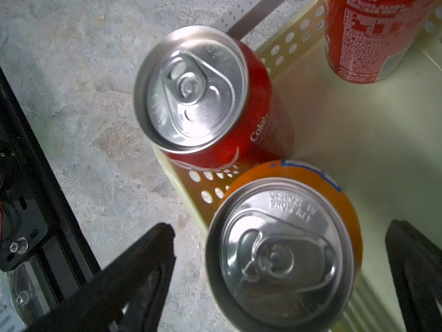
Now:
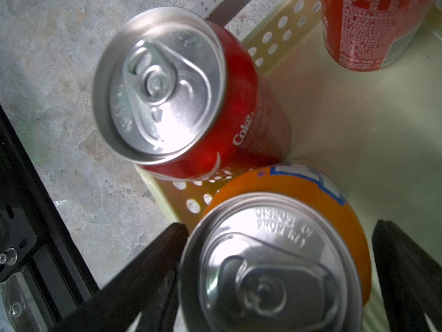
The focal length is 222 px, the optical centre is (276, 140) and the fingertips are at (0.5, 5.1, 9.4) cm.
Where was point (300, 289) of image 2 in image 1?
[305, 256]
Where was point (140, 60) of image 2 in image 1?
[174, 67]
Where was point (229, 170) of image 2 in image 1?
[238, 165]
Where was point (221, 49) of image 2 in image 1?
[245, 62]
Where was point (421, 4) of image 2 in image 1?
[409, 30]
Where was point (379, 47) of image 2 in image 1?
[374, 63]
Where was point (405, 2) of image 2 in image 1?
[396, 28]
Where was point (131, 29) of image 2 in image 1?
[168, 41]
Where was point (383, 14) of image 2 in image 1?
[377, 37]
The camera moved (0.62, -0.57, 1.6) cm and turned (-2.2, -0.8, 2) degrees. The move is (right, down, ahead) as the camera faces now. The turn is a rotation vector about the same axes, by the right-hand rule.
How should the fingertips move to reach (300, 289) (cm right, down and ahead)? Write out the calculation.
Same point in image 1: (305, 256)
Lens distortion: small
With the camera's turn undone = (305, 256) rotated by (2.2, 0.8, -2) degrees = (311, 244)
Parallax in y = 244 - 289 = -45 px
Pixels from centre = 244 - 140 = 104 px
Depth = (focal length · move down - pixels from centre · move ahead) / parallax = (222 · (-0.57) - 104 · 1.6) / (-45) = (-126.54 - 166.4) / (-45) = -292.94 / (-45) = 6.5 cm
Right of the camera ≈ 0.7 cm
Down from the camera ≈ 4.1 cm
From the fingertips = (right, down, depth) - fingertips = (0.7, 4.1, 6.5) - (0.5, 5.1, 9.4) = (0.2, -1.0, -2.9) cm
Is that point where the fingertips would close? no
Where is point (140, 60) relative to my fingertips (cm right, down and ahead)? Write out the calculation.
Same point in image 1: (174, 67)
Lens distortion: small
With the camera's turn undone = (174, 67) rotated by (2.2, 0.8, -2) degrees = (174, 62)
Parallax in x = 174 - 140 = 34 px
Pixels from centre = 174 - 276 = -102 px
Depth = (focal length · move right - pixels from centre · move ahead) / parallax = (222 · 0.62 - (-102) · 1.6) / 34 = (137.64 - (-163.2)) / 34 = 300.84 / 34 = 8.8 cm
Right of the camera ≈ -5.5 cm
Down from the camera ≈ -3.0 cm
From the fingertips = (right, down, depth) - fingertips = (-5.5, -3.0, 8.8) - (0.5, 5.1, 9.4) = (-6.0, -8.1, -0.6) cm
Is that point where the fingertips would close? no
